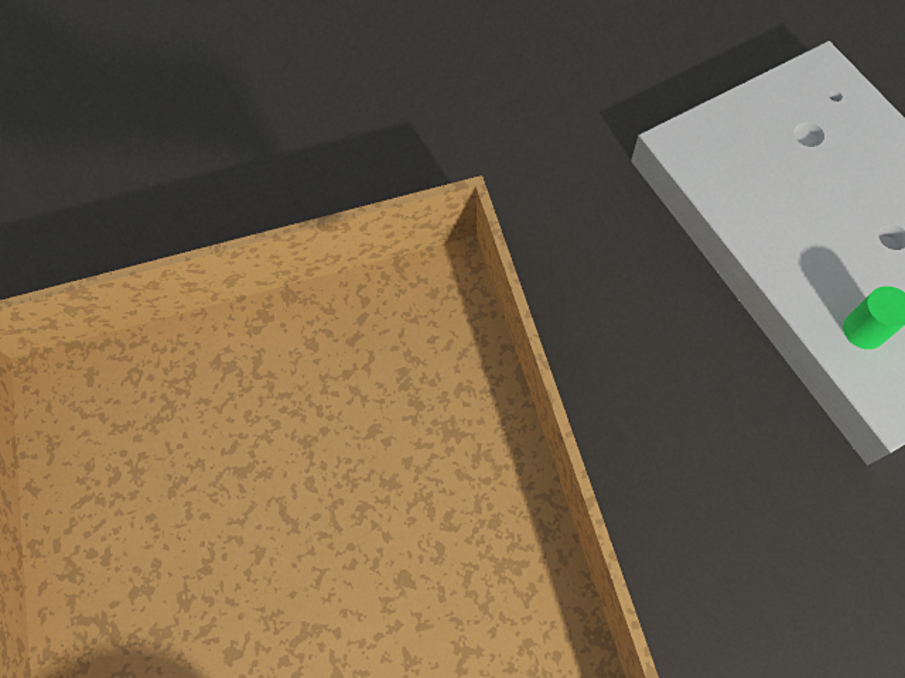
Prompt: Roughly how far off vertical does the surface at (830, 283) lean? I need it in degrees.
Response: 90

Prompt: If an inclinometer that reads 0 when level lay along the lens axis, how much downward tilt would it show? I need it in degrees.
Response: 67

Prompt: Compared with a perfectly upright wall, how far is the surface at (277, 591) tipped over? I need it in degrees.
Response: 90

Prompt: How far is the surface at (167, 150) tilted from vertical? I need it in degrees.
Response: 90

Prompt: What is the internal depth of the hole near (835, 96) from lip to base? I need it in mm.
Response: 5

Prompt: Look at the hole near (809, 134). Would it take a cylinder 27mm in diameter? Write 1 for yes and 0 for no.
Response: 0

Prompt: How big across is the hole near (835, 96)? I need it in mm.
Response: 6

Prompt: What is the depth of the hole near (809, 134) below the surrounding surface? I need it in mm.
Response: 6

